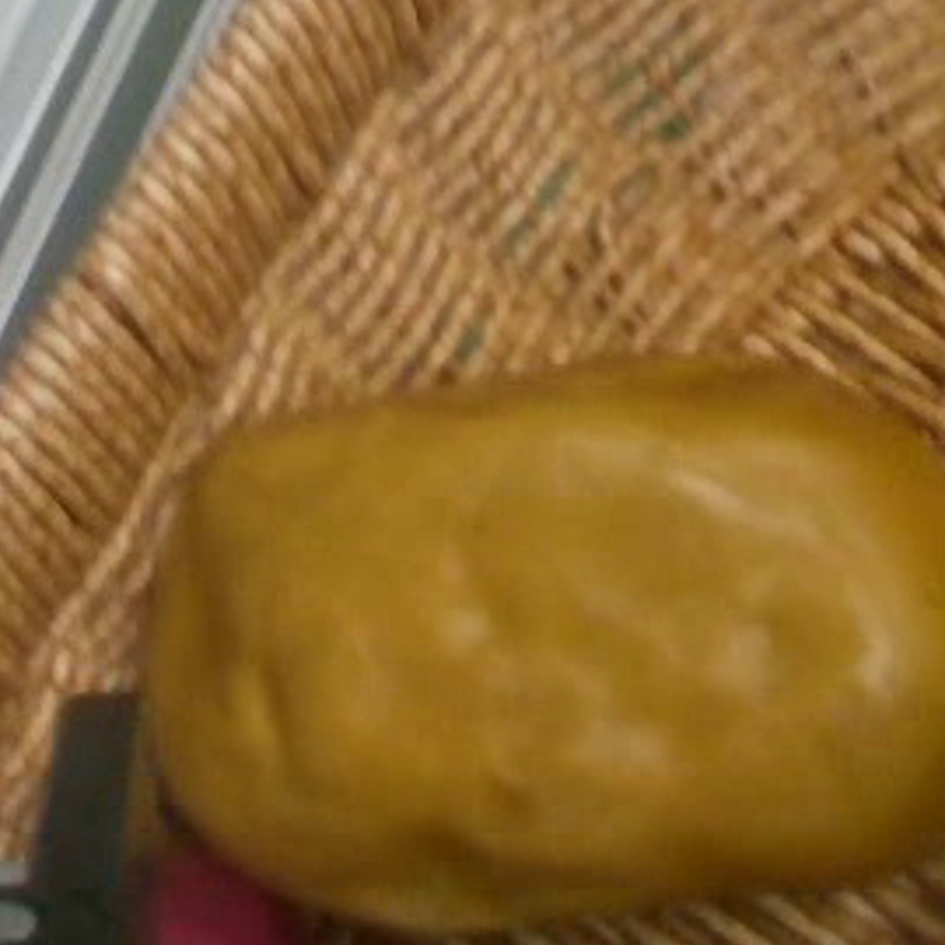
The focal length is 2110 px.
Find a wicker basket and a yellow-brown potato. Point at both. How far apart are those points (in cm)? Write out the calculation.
Wicker basket: at (782, 5), depth ≈ 26.2 cm
Yellow-brown potato: at (589, 642), depth ≈ 20.2 cm
Gap in the image plane ≈ 7.9 cm
Depth gap = 26.2 - 20.2 = 6.0 cm
Distance = √(gap in the image plane² + depth gap²) = √(7.9² + 6.0²) = 9.9 cm
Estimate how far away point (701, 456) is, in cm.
20.7
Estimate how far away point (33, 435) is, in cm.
22.4
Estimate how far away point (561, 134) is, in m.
0.26
